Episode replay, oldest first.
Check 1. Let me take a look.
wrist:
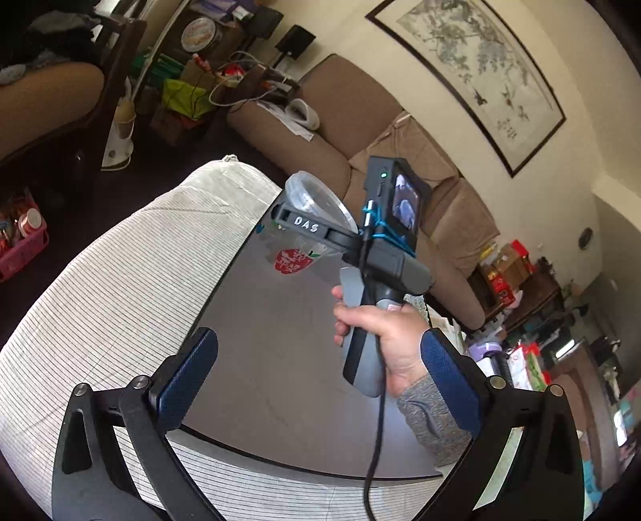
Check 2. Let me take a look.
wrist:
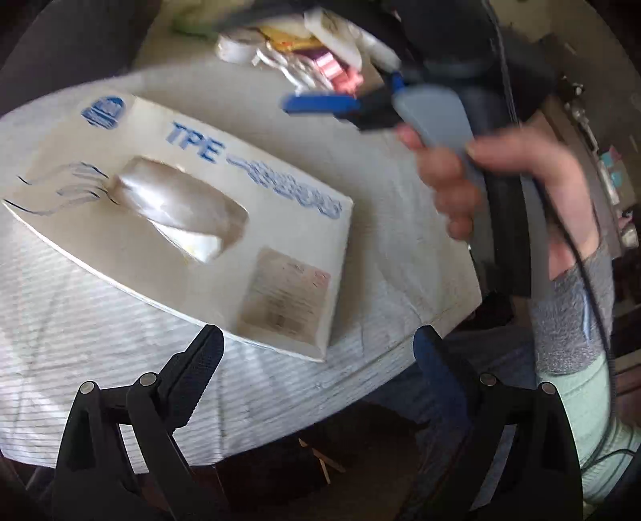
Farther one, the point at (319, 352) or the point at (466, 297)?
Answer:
point at (466, 297)
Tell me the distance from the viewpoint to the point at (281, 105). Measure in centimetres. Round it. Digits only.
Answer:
26
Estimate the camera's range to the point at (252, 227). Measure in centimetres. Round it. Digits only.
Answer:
20
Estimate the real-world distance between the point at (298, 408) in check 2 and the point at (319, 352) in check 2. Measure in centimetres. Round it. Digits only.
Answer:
6
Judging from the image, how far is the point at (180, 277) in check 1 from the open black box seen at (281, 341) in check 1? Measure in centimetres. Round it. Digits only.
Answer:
14
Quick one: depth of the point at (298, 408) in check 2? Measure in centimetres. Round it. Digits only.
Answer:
18
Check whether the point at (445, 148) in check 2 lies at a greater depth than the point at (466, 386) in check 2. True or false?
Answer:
true
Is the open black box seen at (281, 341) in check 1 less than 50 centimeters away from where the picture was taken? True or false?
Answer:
true
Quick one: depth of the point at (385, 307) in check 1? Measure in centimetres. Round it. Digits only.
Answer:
21
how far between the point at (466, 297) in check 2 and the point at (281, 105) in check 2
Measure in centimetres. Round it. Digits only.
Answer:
40
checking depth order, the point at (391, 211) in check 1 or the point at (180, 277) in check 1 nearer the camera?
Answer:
point at (391, 211) in check 1
